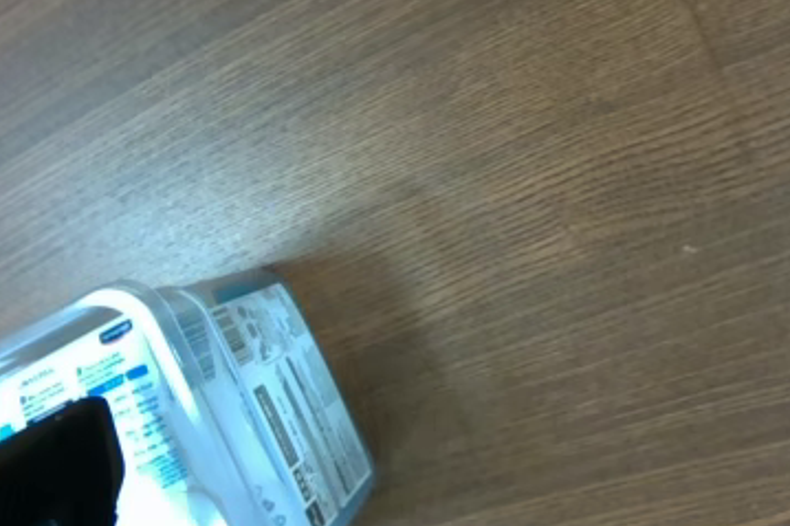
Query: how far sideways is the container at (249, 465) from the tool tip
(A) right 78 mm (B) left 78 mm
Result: B
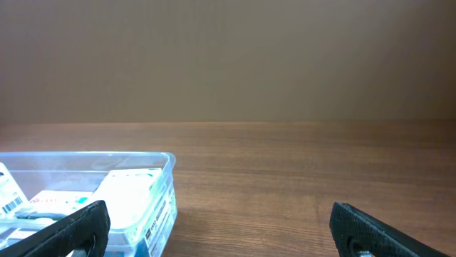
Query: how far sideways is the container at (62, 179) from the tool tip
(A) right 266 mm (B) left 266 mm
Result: B
